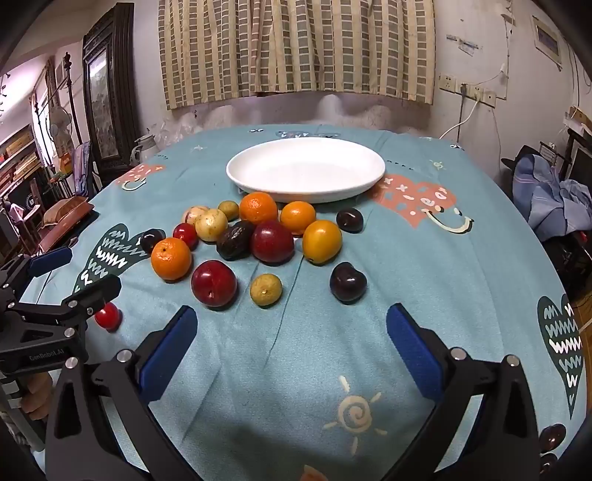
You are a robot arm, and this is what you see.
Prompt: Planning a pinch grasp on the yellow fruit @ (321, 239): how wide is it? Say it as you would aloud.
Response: Thirty-seven millimetres

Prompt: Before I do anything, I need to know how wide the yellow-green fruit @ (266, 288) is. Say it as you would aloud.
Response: Twenty-seven millimetres

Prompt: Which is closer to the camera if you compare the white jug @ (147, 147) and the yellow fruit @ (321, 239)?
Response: The yellow fruit

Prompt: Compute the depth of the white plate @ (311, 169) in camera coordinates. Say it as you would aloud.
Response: Three hundred seventy-seven millimetres

